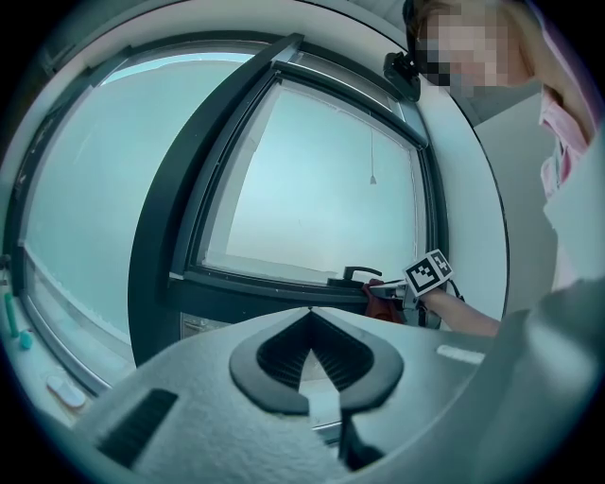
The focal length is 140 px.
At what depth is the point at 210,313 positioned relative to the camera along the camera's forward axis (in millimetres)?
248

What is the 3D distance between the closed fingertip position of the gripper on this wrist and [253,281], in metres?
0.217

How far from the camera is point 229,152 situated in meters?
0.306

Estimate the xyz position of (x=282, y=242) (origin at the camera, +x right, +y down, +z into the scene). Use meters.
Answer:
(-0.063, 0.007, 0.377)

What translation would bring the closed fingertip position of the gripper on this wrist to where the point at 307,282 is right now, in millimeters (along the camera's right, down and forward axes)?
(-3, 60, 261)

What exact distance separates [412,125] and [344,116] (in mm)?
398

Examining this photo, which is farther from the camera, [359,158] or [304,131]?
[359,158]

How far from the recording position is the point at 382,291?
31.5 centimetres

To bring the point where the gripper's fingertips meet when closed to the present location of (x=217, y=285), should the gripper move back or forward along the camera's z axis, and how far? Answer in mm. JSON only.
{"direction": "forward", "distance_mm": 141}

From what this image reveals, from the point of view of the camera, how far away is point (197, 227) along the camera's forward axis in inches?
10.31

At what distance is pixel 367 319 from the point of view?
83 millimetres

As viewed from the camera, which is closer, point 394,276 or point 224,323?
point 224,323

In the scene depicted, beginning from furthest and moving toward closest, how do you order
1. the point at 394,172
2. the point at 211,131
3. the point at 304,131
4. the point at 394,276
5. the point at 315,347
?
the point at 394,172
the point at 394,276
the point at 304,131
the point at 211,131
the point at 315,347

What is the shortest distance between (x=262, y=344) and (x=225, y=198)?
37.7 centimetres

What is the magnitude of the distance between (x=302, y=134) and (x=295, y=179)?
0.619ft

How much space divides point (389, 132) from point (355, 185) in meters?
0.411

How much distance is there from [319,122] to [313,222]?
0.411 metres

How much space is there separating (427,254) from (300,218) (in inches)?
12.50

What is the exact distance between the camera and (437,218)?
1.624ft

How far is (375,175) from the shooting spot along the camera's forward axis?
510 mm

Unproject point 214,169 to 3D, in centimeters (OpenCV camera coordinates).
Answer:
(-20.2, -15.5, 26.5)

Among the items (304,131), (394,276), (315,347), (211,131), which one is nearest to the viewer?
(315,347)

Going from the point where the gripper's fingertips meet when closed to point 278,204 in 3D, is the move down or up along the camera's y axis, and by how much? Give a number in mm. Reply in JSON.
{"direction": "up", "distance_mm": 151}

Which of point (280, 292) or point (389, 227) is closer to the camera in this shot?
point (280, 292)

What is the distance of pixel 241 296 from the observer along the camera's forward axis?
0.890ft

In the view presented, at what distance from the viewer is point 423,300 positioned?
8.79 inches

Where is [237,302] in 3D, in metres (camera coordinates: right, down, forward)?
(-0.142, 0.132, 0.268)
